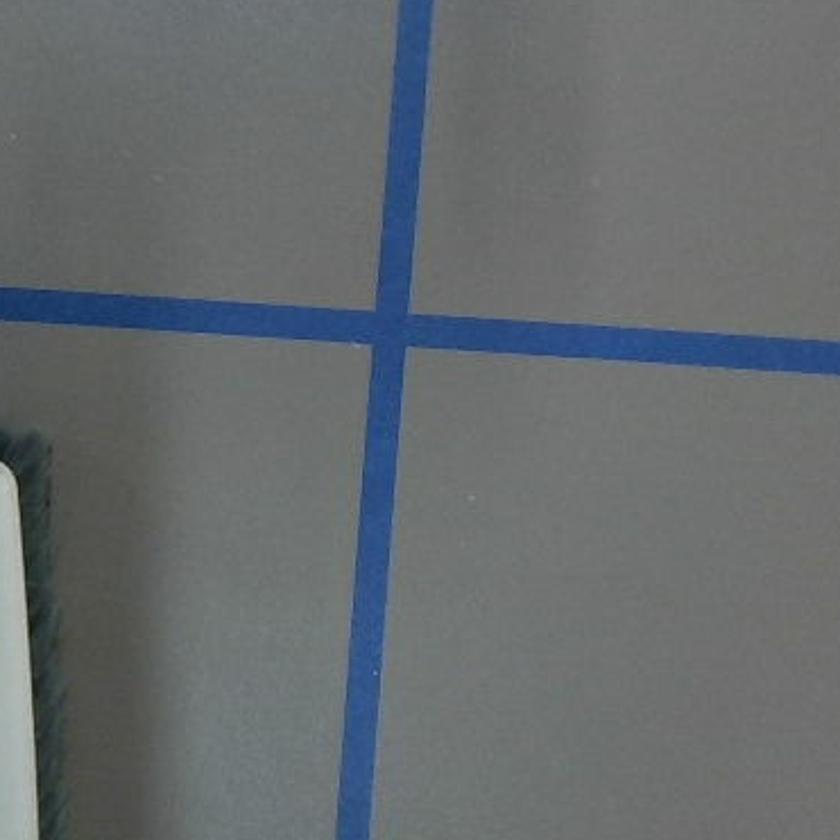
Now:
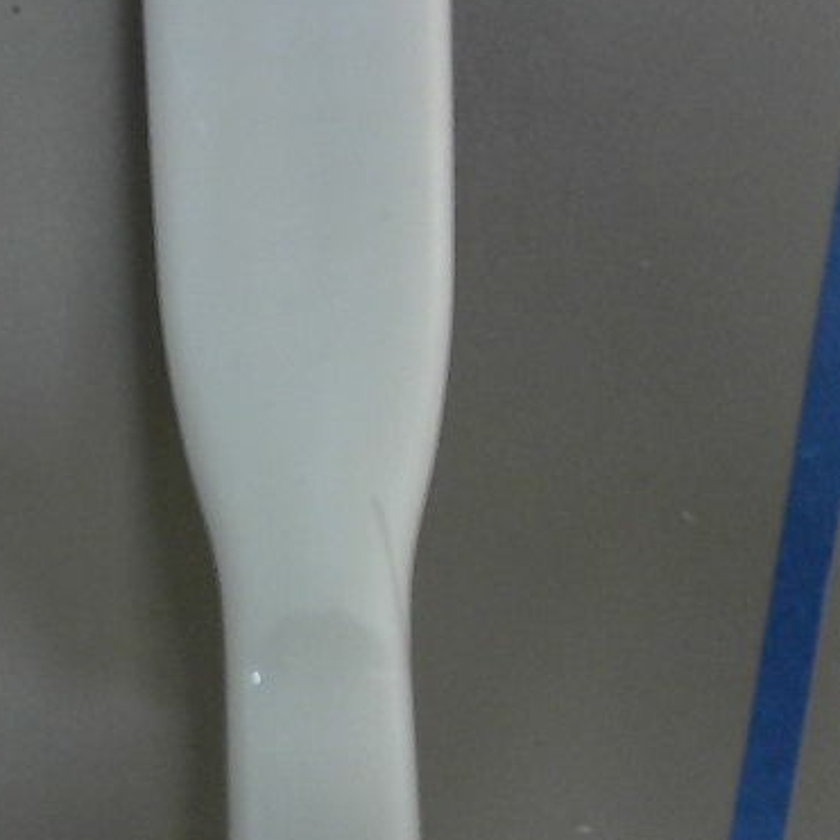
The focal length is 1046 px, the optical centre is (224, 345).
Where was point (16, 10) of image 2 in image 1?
out of view
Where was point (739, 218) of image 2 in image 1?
[291, 709]
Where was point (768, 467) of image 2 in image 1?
out of view
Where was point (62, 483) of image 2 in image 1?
out of view
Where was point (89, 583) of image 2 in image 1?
out of view
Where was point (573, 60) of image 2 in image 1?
[180, 622]
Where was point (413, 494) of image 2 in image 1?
out of view
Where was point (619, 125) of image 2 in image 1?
[212, 659]
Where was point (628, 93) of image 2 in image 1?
[215, 640]
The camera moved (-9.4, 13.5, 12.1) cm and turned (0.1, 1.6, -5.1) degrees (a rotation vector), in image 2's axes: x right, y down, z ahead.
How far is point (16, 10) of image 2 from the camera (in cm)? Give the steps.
Same point in image 1: out of view, so can't triangulate
Estimated depth ≈ 19.3 cm
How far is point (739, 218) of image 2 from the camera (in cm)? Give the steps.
Same point in image 1: (291, 709)
Lens distortion: small
Without the rotation = (291, 709) rotated by (-0.1, -1.6, 5.1) degrees = (229, 714)
Parallax in x = 229 - 739 = -510 px
Pixels from centre = 229 - 224 = 5 px
Depth = (focal length * move right - pixels from centre * move ahead) / parallax = (1046 * (-9.4) - 5 * 12.1) / (-510) = (-9832.4 - 60.5) / (-510) = -9892.9 / (-510) = 19.4 cm
